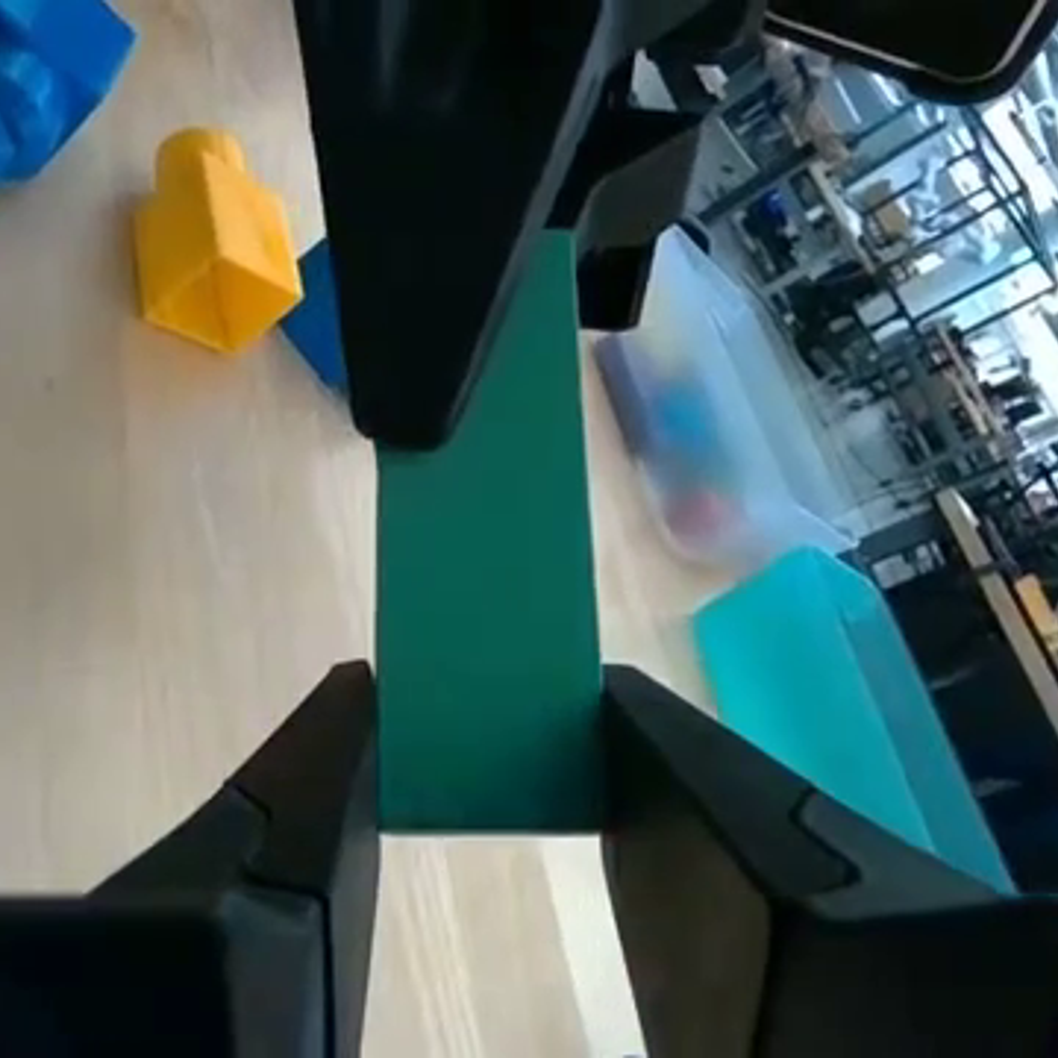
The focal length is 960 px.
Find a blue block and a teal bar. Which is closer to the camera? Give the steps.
Blue block: pixel (51, 45), depth ≈ 22.1 cm
Teal bar: pixel (489, 662), depth ≈ 10.0 cm
Comparison: 10.0 < 22.1
Answer: teal bar
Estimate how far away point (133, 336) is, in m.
0.247
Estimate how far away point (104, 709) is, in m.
0.190
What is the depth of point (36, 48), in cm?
21.7
